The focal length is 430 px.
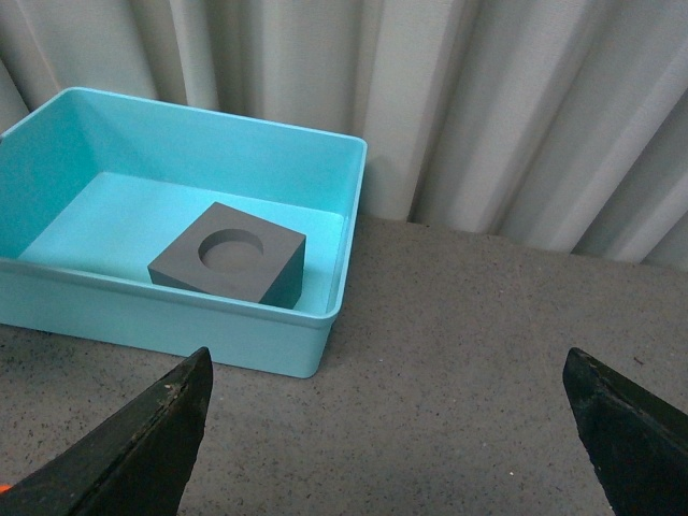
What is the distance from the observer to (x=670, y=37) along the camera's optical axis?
1.206 ft

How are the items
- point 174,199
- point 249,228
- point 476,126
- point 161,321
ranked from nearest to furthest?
point 161,321 < point 249,228 < point 476,126 < point 174,199

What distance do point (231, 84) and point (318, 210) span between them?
169mm

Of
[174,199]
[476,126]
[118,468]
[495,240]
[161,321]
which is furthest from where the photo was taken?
[495,240]

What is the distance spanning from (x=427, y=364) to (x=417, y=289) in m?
0.090

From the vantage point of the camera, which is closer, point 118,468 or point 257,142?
point 118,468

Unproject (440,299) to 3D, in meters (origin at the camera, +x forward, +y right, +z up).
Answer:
(0.441, 0.098, -0.037)

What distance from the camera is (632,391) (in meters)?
0.082

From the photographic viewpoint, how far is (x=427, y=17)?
1.188 ft

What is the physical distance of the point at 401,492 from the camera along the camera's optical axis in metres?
0.305

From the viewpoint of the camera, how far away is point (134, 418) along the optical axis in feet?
0.242

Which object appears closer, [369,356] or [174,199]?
[369,356]

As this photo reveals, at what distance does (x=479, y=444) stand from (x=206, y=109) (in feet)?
1.373

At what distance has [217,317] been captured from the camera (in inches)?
11.69

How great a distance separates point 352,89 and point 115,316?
323 mm

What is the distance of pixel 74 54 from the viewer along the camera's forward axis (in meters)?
0.415

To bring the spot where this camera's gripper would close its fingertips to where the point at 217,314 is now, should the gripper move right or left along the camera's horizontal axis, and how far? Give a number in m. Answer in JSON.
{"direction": "left", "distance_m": 0.095}

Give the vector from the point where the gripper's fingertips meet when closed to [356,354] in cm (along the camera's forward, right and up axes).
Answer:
(28.1, 0.2, -5.9)

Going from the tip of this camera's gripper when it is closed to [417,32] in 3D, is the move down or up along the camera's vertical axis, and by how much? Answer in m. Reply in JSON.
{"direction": "up", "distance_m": 0.225}

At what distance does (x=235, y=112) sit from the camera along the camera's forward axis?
19.35 inches

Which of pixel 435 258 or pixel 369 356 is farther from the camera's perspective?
pixel 435 258

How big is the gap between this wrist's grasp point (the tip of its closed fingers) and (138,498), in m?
0.054

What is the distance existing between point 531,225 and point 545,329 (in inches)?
6.58

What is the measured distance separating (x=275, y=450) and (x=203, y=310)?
11.7cm

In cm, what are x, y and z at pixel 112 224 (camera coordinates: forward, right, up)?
(45.0, -24.6, 4.1)

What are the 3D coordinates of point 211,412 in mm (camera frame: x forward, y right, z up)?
(327, -103, -115)

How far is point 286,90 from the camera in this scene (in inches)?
17.30
